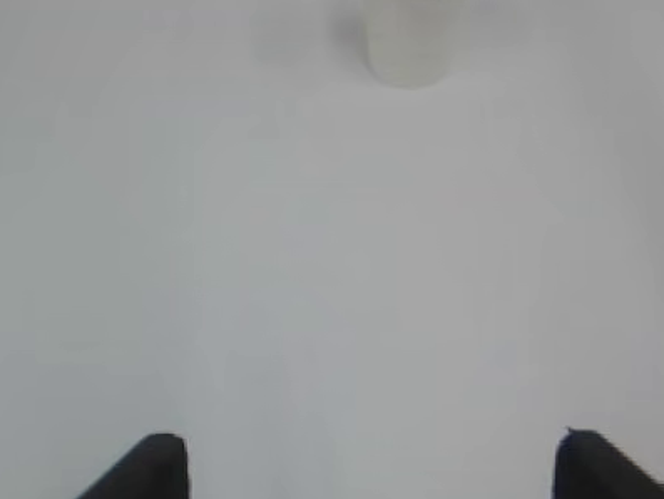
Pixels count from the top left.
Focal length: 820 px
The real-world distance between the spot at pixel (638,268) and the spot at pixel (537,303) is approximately 60 mm.
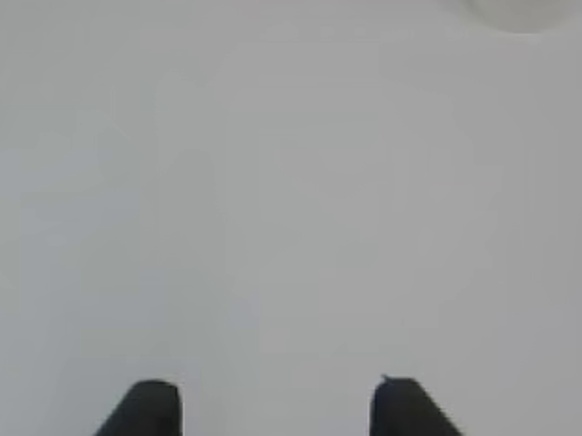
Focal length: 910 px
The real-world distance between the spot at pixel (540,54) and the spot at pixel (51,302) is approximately 281 mm.
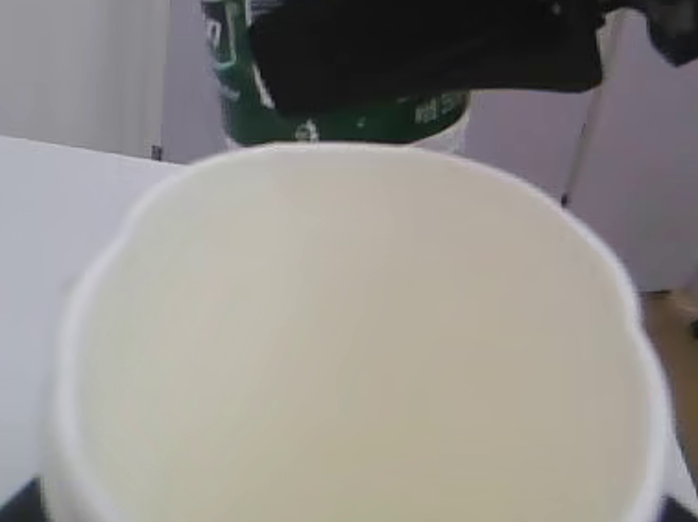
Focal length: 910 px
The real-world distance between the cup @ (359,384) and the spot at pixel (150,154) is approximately 1507 mm.
